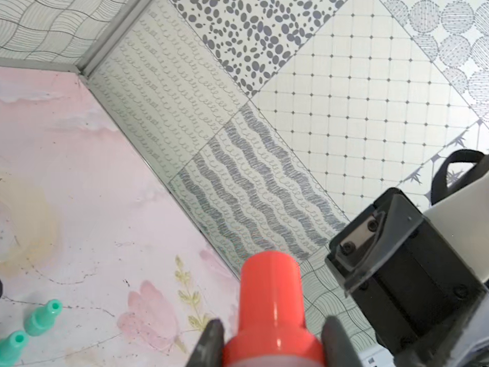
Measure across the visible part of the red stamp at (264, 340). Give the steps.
Physical size ~ 2.2 cm
Opposite edges: (231, 338), (321, 344)
Apparent size = sqrt((321 - 231)**2 + (344 - 338)**2) = 90 px
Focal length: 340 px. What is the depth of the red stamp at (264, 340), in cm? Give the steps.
Depth = focal length * physical size / apparent size = 340 * 2.2 / 90 = 8.3 cm
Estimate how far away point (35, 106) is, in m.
0.633
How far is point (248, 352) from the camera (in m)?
0.078
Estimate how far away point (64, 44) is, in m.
0.770
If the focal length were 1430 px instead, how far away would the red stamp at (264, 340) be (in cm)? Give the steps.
Depth = focal length * physical size / apparent size = 1430 * 2.2 / 90 = 35.0 cm
